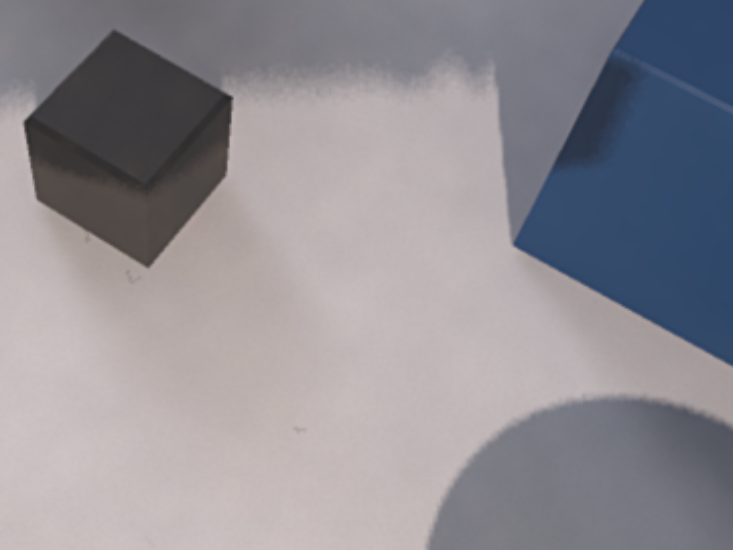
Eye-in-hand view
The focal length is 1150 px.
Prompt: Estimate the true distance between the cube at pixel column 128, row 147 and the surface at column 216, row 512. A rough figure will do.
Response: The distance is about 3 in.

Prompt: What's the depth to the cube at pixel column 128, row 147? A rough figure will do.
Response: 10 in.

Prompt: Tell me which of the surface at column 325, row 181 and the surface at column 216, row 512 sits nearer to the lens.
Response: the surface at column 216, row 512

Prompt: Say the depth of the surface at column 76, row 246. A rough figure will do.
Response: 11 in or so.

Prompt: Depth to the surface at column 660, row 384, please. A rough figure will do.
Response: Estimated at 11 in.

